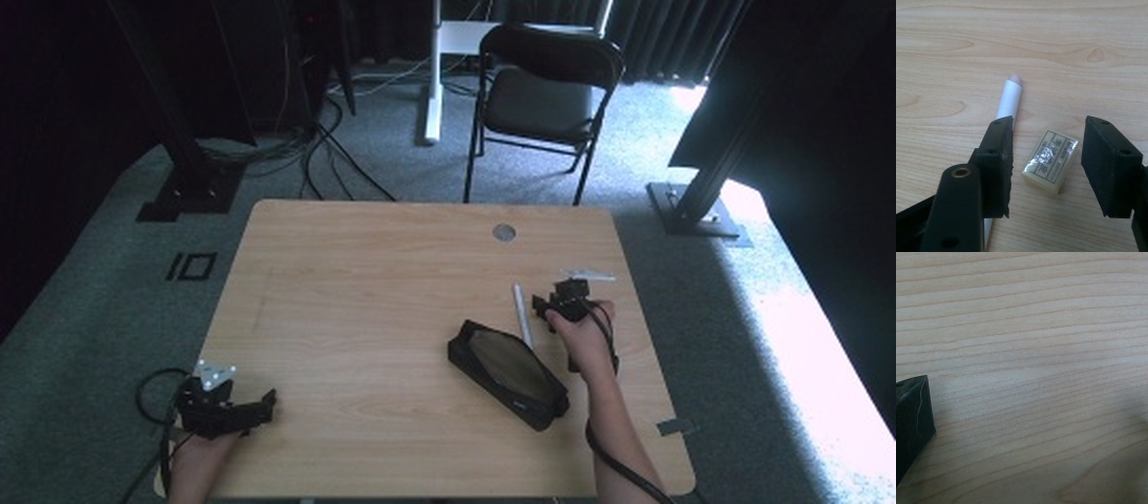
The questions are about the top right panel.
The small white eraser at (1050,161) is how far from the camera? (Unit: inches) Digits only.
5.0
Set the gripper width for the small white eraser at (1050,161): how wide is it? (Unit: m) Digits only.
0.021
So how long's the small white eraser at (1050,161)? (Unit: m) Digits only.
0.032
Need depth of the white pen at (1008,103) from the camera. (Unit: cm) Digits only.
15.1
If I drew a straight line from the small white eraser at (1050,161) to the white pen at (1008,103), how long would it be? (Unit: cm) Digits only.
4.9
